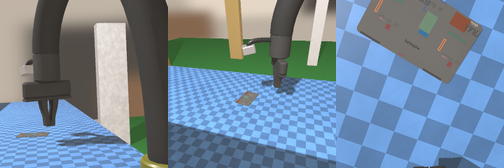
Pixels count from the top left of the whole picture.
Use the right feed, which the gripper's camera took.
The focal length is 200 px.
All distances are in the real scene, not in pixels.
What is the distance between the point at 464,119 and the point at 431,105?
1.25 inches

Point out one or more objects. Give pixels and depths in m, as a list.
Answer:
- card (421, 33): 0.159 m

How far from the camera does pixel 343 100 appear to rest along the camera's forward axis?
16.6 centimetres

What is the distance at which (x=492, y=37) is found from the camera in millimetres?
164

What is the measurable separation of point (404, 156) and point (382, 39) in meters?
0.103

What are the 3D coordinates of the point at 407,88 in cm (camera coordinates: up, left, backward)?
(-0.4, 1.1, -16.7)

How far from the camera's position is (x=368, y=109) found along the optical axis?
16.9 cm

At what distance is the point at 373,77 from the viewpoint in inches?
6.47

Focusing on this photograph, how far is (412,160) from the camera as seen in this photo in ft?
0.588

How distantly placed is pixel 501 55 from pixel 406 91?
0.274 feet

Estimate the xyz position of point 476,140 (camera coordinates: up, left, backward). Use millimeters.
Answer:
(-50, -49, -179)

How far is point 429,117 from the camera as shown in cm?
17.3

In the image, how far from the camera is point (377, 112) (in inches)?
6.68

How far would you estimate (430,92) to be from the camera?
0.555 ft
